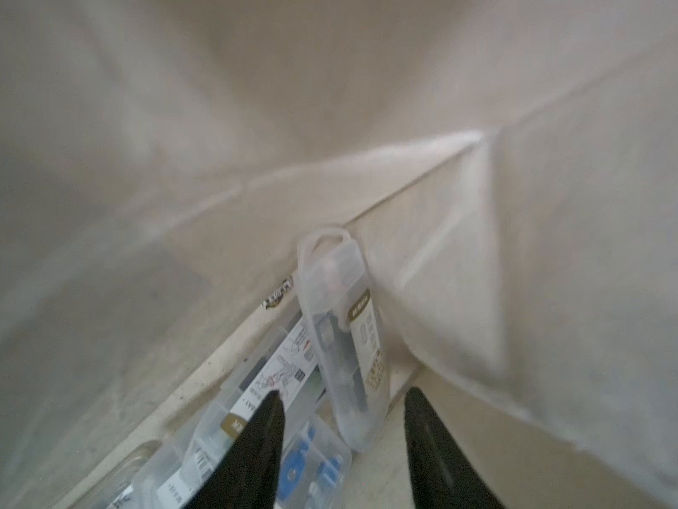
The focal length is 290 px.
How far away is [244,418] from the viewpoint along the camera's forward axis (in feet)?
0.588

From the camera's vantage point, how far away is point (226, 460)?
0.068 metres

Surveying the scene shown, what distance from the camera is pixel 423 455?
0.249ft

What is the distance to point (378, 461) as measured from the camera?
0.675ft

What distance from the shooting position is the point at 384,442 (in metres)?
0.210

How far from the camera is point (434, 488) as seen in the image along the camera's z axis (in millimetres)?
70

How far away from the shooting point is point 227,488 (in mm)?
61

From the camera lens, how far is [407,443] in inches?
3.70
